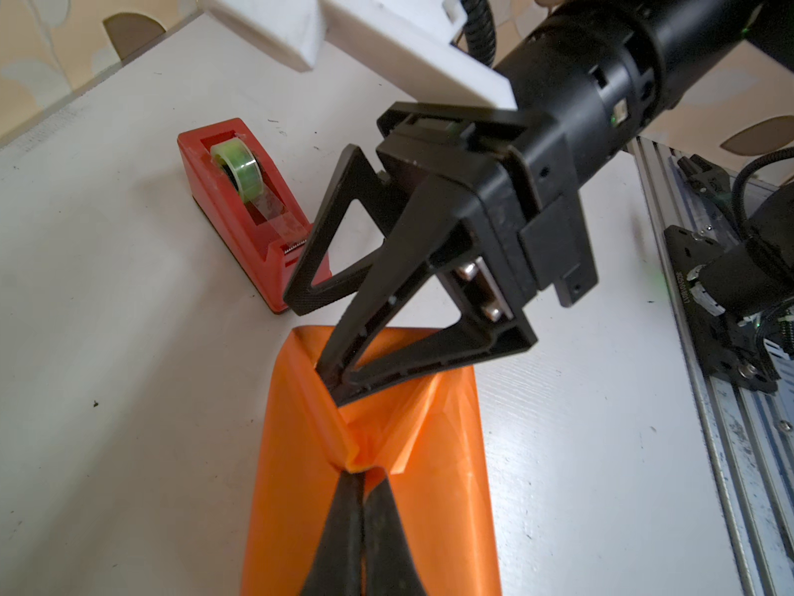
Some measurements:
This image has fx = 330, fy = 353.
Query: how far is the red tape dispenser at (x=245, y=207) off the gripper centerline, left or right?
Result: The side offset from the fingertips to the red tape dispenser at (x=245, y=207) works out to 9.0cm to the left.
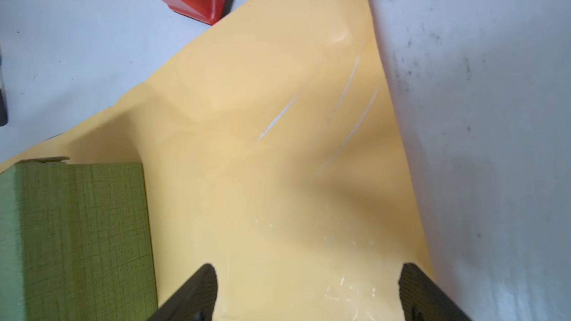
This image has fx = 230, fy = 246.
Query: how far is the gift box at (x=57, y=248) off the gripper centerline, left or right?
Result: The side offset from the fingertips to the gift box at (x=57, y=248) works out to 15.9cm to the left.
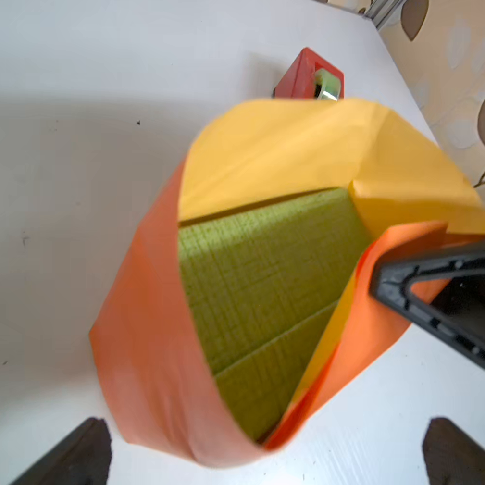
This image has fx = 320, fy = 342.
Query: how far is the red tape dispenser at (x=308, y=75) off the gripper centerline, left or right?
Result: The side offset from the fingertips to the red tape dispenser at (x=308, y=75) works out to 4.6cm to the right.
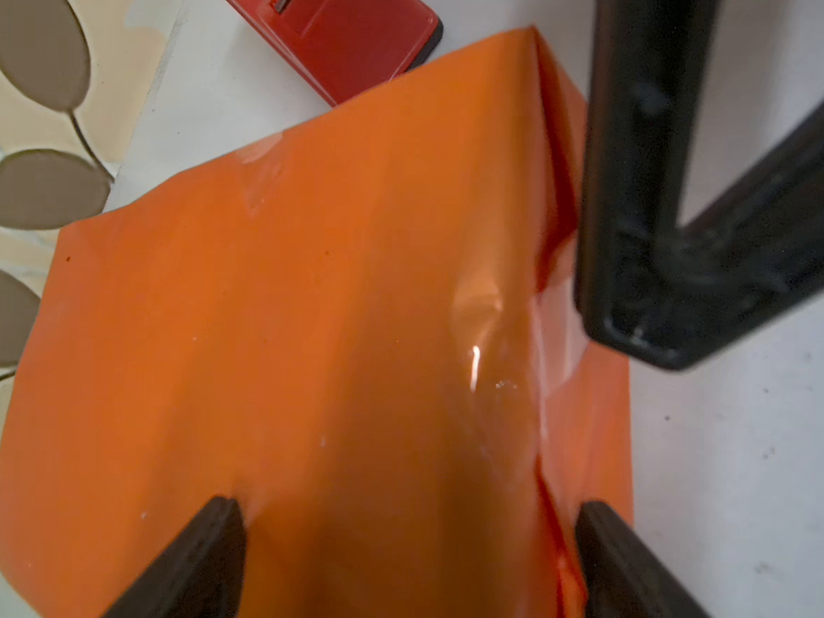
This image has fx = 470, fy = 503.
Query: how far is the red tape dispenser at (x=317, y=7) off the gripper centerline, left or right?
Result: The side offset from the fingertips to the red tape dispenser at (x=317, y=7) works out to 3.5cm to the left.
